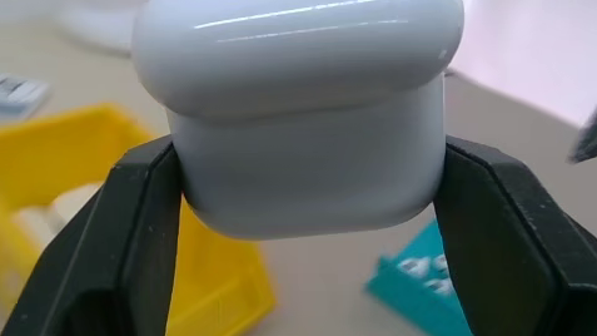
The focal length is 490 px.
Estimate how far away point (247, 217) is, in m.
0.094
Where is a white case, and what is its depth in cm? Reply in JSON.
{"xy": [295, 93], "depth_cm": 7.7}
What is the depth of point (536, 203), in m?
0.069
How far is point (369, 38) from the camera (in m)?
0.073
